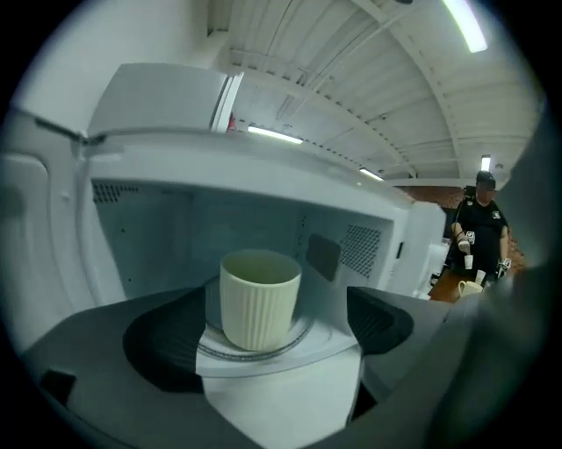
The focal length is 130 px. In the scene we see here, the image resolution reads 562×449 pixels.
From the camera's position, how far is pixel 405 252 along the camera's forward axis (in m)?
0.134

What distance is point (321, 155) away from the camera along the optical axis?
4.265 meters
